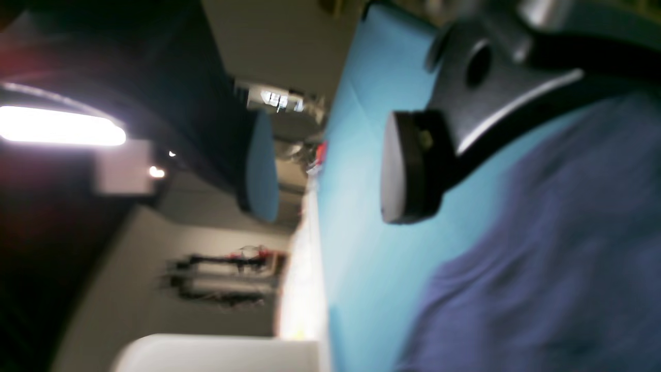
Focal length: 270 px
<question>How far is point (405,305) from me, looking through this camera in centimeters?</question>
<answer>36.7 centimetres</answer>
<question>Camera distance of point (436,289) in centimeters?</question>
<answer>30.8 centimetres</answer>
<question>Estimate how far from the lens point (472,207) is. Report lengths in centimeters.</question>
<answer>27.1 centimetres</answer>
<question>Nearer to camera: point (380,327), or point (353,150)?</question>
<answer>point (380,327)</answer>
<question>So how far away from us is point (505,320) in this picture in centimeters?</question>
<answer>22.1 centimetres</answer>
